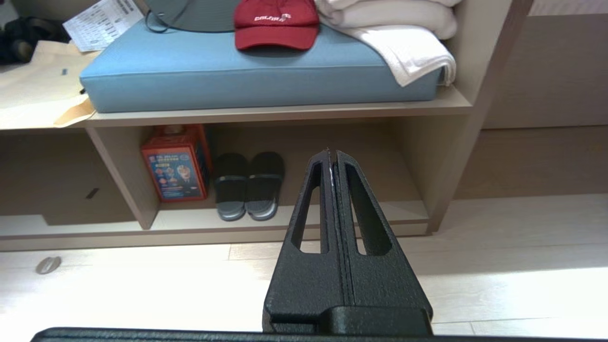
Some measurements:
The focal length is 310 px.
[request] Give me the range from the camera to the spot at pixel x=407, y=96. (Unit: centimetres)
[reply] 63.7 centimetres
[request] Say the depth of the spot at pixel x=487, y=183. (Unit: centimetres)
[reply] 106.0 centimetres
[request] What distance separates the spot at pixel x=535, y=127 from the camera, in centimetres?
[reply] 128.6 centimetres
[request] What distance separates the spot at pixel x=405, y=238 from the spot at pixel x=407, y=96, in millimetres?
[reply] 449 millimetres
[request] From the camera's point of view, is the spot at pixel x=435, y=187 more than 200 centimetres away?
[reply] no
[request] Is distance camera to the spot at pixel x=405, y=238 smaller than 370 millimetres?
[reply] no
